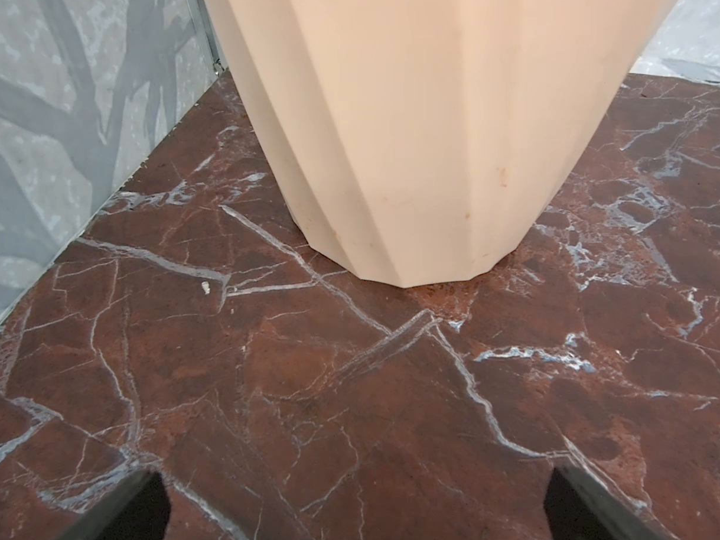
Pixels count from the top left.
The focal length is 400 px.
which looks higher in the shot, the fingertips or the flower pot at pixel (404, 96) The flower pot at pixel (404, 96).
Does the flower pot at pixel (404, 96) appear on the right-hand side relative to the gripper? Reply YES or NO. YES.
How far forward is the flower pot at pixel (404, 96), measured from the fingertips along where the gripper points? 2.5 inches.
